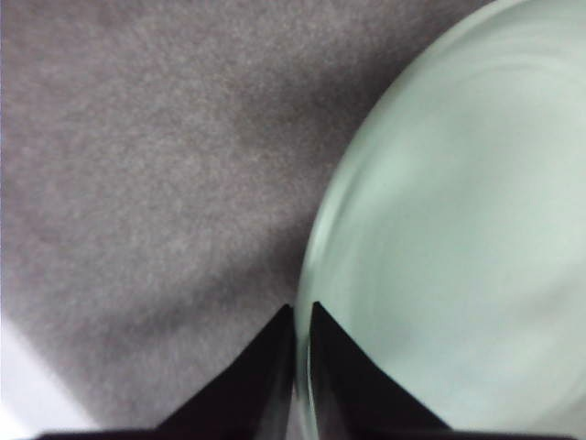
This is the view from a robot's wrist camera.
So which is further, the point at (350,199) or the point at (474,403)?
The point at (474,403)
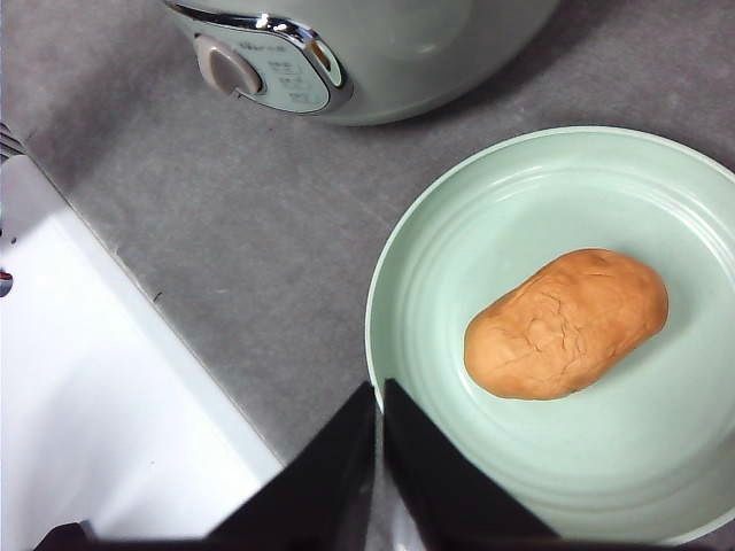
So which is further, the point at (149,137) or the point at (636,94)?
The point at (149,137)
